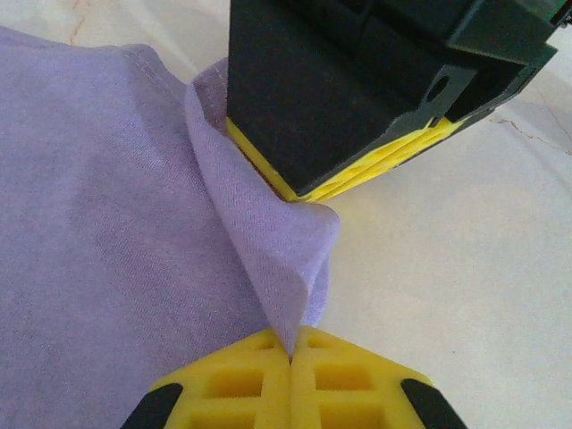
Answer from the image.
### Does the spot at pixel column 521, row 172 appear deeper in the image than the spot at pixel column 456, row 385?
Yes.

### From where this photo was taken, how far away is the spot at pixel column 258, row 123?
0.096 metres.

### which one closer to camera, the spot at pixel column 383, row 193 or the spot at pixel column 503, row 382?
The spot at pixel column 503, row 382.

### How far is the spot at pixel column 209, row 163 from me, looking through this camera?
0.113 metres.

### Camera distance of the spot at pixel column 467, row 325?
0.122 metres.

### what's the real distance the spot at pixel column 258, row 123 to the spot at pixel column 383, row 193
0.075 metres.

